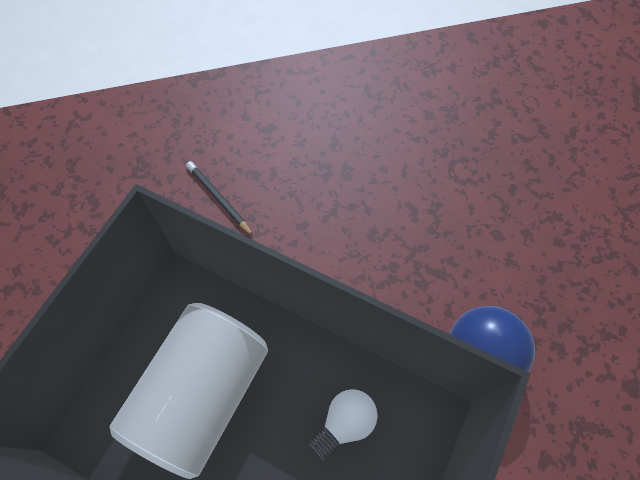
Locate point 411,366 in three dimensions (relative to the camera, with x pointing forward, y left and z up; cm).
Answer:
(42.7, -7.5, -10.3)

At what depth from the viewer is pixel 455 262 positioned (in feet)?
1.60

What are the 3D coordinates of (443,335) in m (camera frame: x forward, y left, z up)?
(0.337, -0.080, -0.062)

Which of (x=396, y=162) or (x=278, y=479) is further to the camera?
(x=396, y=162)

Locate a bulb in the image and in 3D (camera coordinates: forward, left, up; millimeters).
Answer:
(346, 421), at (391, -20, -136)

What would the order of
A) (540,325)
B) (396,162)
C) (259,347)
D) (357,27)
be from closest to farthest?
(259,347), (540,325), (396,162), (357,27)

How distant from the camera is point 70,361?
1.303ft

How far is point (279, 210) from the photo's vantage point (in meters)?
0.51

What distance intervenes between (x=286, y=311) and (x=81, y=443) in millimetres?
195

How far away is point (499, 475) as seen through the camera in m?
0.41

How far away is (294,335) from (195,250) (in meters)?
0.11

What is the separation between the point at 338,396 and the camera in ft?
1.33

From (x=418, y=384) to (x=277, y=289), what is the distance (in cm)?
14.3

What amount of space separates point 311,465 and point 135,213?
23.8 centimetres

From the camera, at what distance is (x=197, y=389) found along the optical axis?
36.6 centimetres

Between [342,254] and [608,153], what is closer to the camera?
[342,254]

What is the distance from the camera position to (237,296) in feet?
1.54

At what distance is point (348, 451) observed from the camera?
1.364ft
